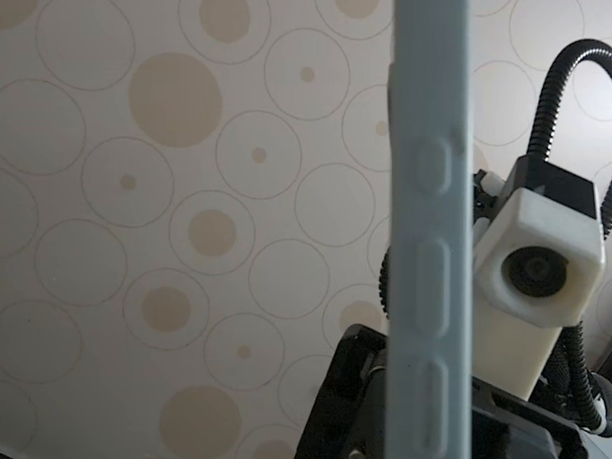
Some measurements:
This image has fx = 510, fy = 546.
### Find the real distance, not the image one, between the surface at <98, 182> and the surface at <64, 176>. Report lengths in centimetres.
~3.7 centimetres

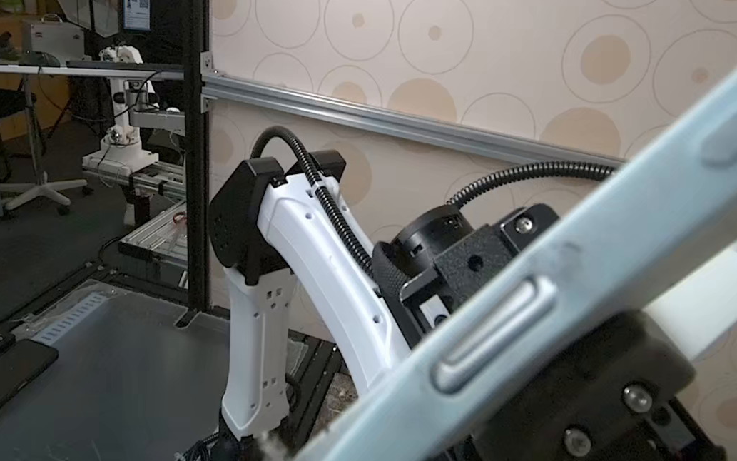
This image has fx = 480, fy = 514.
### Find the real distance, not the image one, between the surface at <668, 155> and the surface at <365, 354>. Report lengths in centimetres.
~26.2 centimetres

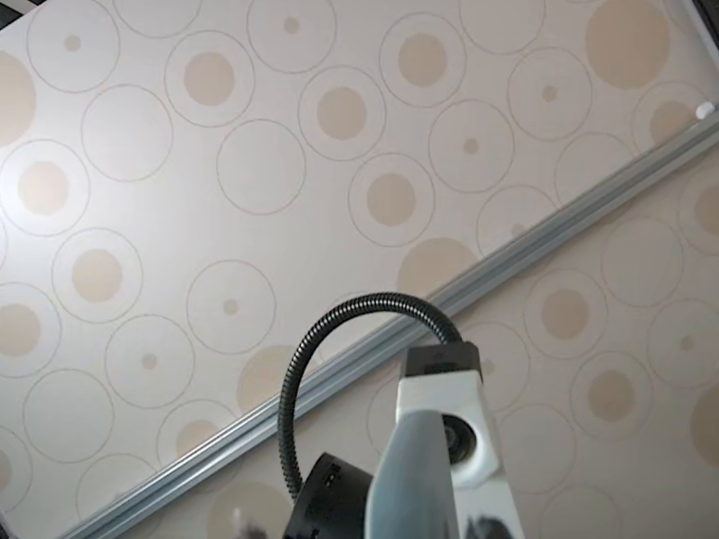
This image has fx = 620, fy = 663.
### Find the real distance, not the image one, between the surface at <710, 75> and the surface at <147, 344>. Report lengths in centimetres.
~73.8 centimetres

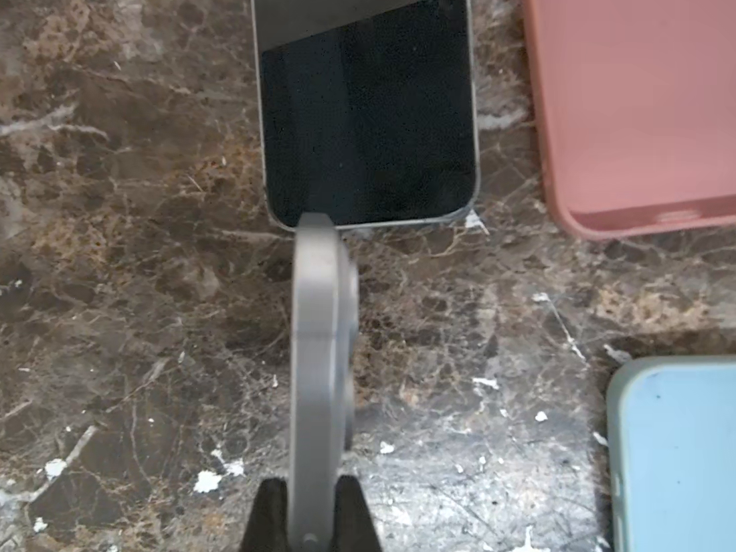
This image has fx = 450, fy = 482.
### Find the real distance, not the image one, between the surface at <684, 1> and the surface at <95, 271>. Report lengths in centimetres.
~21.5 centimetres

